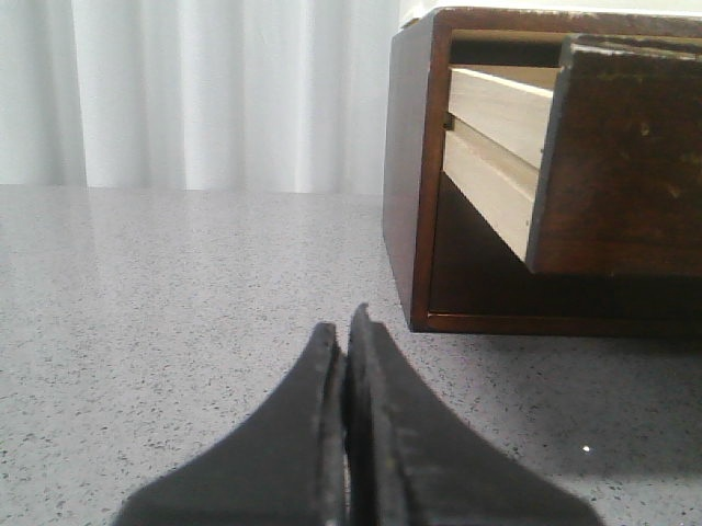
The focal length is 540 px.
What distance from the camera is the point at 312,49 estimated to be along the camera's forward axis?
745 millimetres

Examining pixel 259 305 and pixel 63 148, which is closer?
pixel 259 305

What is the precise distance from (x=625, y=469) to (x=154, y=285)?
357 mm

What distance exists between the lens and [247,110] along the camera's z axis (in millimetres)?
767

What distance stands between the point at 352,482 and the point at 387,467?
30mm

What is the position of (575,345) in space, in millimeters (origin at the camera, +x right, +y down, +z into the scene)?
(151, 72, 366)

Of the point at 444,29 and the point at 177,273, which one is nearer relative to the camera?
the point at 444,29

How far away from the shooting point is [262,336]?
36.7cm

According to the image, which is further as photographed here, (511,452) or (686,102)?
(511,452)

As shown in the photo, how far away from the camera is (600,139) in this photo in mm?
170

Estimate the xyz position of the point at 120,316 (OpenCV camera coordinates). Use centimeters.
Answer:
(-16.8, 5.6, 39.2)

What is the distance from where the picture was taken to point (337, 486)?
0.068m

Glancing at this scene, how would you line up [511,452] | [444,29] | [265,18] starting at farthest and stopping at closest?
[265,18] → [444,29] → [511,452]

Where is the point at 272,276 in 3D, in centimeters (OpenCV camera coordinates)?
(-7.0, 3.3, 47.3)

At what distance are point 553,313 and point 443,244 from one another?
0.306 feet

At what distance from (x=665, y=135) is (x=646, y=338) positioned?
0.835 ft

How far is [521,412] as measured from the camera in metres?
0.293

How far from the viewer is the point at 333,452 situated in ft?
0.246

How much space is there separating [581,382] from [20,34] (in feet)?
2.627

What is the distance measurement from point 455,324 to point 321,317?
9.7 cm

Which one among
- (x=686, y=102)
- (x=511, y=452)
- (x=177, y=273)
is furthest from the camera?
(x=177, y=273)

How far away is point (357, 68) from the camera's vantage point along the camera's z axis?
0.756m

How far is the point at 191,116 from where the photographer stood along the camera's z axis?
768 millimetres
